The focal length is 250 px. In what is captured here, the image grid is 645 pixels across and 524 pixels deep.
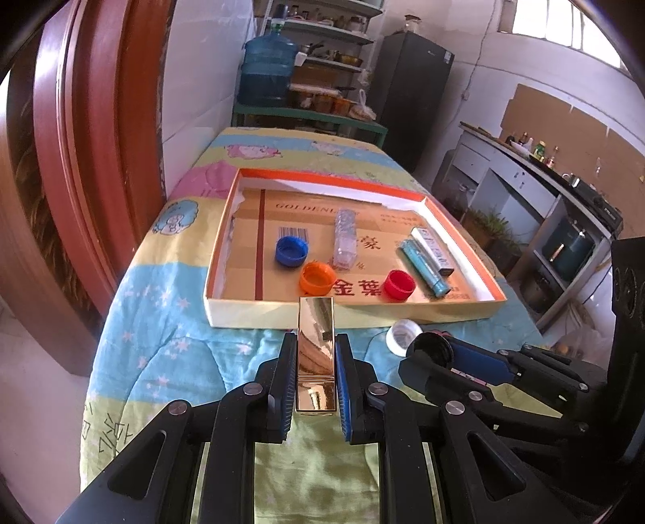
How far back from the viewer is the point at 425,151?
2221 mm

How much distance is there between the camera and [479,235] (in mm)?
1256

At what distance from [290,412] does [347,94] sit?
255.3 centimetres

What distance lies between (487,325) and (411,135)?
2404 millimetres

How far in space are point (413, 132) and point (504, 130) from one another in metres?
0.92

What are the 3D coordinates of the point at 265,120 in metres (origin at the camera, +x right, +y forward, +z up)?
(-0.414, 1.660, 1.226)

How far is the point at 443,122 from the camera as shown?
75.90 inches

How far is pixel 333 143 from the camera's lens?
63.5cm

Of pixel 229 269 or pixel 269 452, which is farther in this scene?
pixel 229 269

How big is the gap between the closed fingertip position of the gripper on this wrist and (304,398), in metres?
0.04

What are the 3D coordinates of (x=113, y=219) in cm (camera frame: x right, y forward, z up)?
(-22.6, 20.1, 6.2)

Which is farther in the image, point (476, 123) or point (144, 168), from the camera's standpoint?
point (476, 123)

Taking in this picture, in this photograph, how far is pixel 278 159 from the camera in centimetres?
44.3

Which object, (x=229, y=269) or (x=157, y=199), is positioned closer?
(x=229, y=269)

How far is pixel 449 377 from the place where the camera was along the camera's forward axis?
10.3cm

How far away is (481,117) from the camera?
1.51 metres

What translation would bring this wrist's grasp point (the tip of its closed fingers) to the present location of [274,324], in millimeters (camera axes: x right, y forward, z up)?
(-31, 46, 0)

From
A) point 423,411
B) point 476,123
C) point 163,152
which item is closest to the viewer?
point 423,411

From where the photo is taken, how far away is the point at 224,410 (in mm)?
67

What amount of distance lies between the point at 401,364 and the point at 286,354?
0.07 metres

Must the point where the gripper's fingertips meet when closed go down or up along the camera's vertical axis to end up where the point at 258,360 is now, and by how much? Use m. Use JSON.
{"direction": "down", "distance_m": 0.023}

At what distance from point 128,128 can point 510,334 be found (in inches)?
18.80

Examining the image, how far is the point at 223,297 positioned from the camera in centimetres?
19.2

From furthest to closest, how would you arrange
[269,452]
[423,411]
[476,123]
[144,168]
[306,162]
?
[476,123]
[306,162]
[144,168]
[269,452]
[423,411]

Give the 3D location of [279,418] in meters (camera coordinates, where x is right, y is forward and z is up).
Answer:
(-0.012, 0.070, -0.046)

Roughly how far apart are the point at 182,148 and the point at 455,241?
0.44 m

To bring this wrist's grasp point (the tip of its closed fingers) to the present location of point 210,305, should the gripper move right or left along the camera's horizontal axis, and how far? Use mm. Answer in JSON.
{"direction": "left", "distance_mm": 69}
